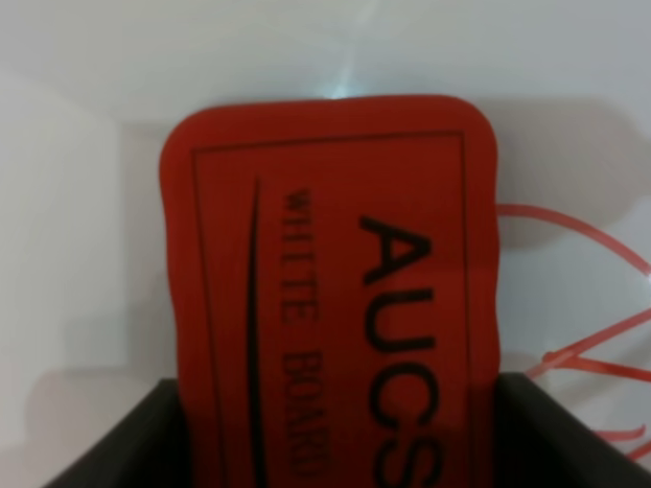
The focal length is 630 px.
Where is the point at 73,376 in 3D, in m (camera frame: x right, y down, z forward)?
(-0.056, 0.029, 0.142)

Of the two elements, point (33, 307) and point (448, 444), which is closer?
point (448, 444)

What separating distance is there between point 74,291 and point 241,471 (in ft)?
0.203

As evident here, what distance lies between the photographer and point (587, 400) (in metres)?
0.150

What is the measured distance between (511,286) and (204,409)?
78 millimetres

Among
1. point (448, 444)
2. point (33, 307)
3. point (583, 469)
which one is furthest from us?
point (33, 307)

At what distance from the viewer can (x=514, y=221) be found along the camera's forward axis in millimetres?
142

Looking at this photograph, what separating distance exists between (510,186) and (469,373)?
54 mm

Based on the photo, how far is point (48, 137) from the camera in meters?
0.133

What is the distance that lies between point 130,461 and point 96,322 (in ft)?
0.208

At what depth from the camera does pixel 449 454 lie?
0.103 meters

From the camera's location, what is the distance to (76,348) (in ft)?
0.461

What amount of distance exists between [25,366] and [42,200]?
1.46 inches

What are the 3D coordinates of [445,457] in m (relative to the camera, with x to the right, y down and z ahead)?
(0.020, 0.035, 0.105)

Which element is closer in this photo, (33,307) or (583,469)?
(583,469)

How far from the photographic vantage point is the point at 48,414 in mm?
143

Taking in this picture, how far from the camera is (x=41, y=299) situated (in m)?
0.138

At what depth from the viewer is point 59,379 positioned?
0.464 ft

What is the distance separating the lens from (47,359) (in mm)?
141

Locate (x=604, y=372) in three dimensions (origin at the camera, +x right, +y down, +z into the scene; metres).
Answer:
(0.065, 0.030, 0.150)

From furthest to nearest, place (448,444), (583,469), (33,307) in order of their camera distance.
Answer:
(33,307) > (448,444) > (583,469)

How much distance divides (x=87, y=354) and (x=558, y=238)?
107mm
